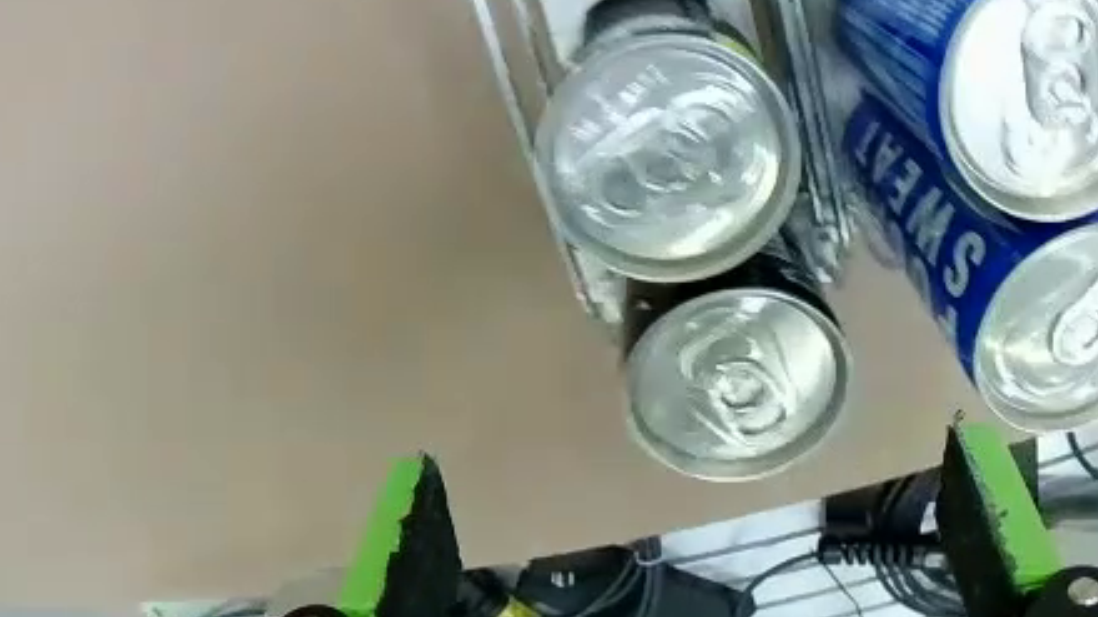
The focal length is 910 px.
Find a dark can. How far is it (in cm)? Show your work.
Position in the image: (734, 353)
Edge pixels: (629, 401), (843, 333)
Span in pixels = sqrt((843 - 629)^2 + (401 - 333)^2) = 225 px
Real span: about 5.0 cm
Depth = focal length * real span / span in pixels = 910 * 5.0 / 225 = 20.2 cm
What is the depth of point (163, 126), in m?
0.303
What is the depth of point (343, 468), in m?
0.361
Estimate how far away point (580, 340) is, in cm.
33.7
